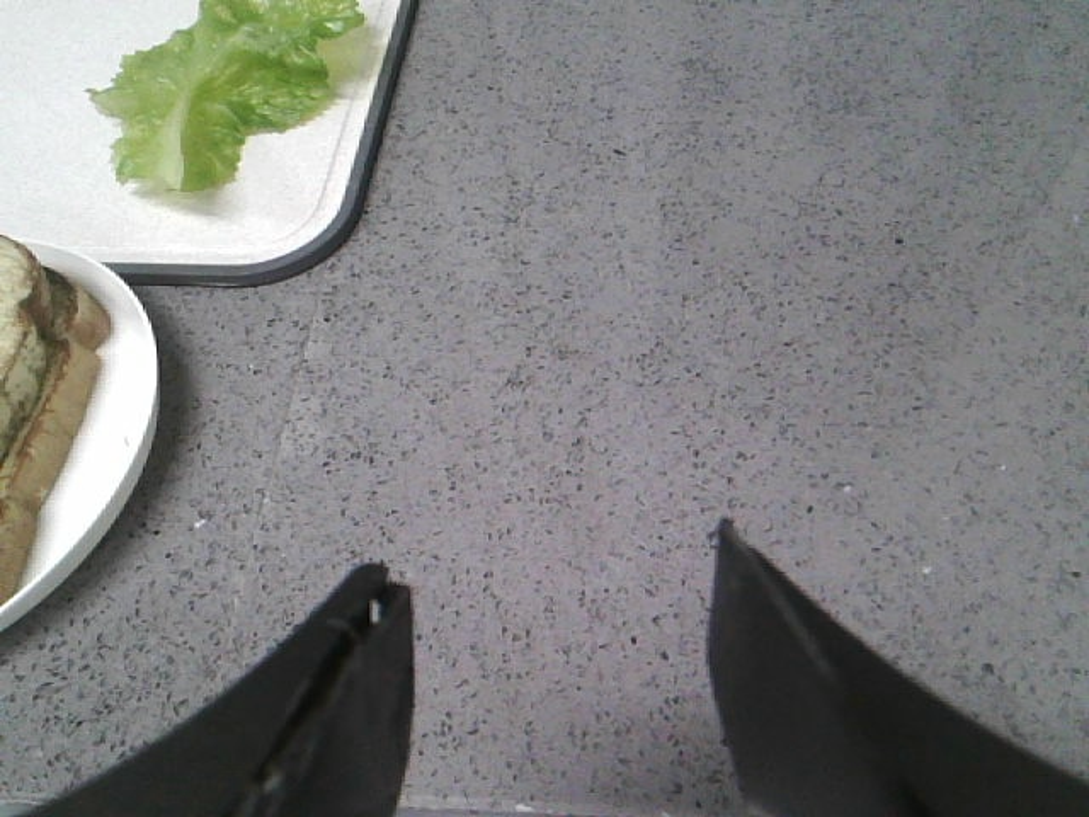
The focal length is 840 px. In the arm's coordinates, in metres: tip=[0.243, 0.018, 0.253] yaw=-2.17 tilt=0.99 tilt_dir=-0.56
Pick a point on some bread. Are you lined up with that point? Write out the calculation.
Bread: pixel (55, 327)
Where the gripper would land, going straight down: (602, 815)
Offset right in the image ≈ -0.191 m
Offset up in the image ≈ 0.163 m
Image right, in the arm's axes = (cos(yaw), sin(yaw)) = (cos(-2.17), sin(-2.17)) = (-0.564, -0.826)
Image up, in the arm's axes = (-sin(yaw), cos(yaw)) = (0.826, -0.564)
Move = offset right × image right + offset up × image up = -0.191 × (-0.564, -0.826) + 0.163 × (0.826, -0.564) = (0.242, 0.066) m
Target = tip + move = (0.243, 0.018) + (0.242, 0.066) = (0.485, 0.084) m
Distance to move = √(0.242² + 0.066²) = 0.251 m
Lined up (within 0.02 m)? 0.251 ≥ 0.02, so no
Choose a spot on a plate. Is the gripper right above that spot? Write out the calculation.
Plate: pixel (108, 458)
Where the gripper would land, going straight down: (602, 815)
Offset right in the image ≈ -0.169 m
Offset up in the image ≈ 0.117 m
Image right, in the arm's axes = (cos(yaw), sin(yaw)) = (cos(-2.17), sin(-2.17)) = (-0.564, -0.826)
Image up, in the arm's axes = (-sin(yaw), cos(yaw)) = (0.826, -0.564)
Move = offset right × image right + offset up × image up = -0.169 × (-0.564, -0.826) + 0.117 × (0.826, -0.564) = (0.192, 0.074) m
Target = tip + move = (0.243, 0.018) + (0.192, 0.074) = (0.435, 0.092) m
Distance to move = √(0.192² + 0.074²) = 0.206 m
Lined up (within 0.02 m)? 0.206 ≥ 0.02, so no
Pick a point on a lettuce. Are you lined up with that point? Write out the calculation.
Lettuce: pixel (244, 72)
Where the gripper would land, going straight down: (602, 815)
Offset right in the image ≈ -0.149 m
Offset up in the image ≈ 0.315 m
Image right, in the arm's axes = (cos(yaw), sin(yaw)) = (cos(-2.17), sin(-2.17)) = (-0.564, -0.826)
Image up, in the arm's axes = (-sin(yaw), cos(yaw)) = (0.826, -0.564)
Move = offset right × image right + offset up × image up = -0.149 × (-0.564, -0.826) + 0.315 × (0.826, -0.564) = (0.344, -0.055) m
Target = tip + move = (0.243, 0.018) + (0.344, -0.055) = (0.587, -0.037) m
Distance to move = √(0.344² + (-0.055)²) = 0.348 m
Lined up (within 0.02 m)? 0.348 ≥ 0.02, so no
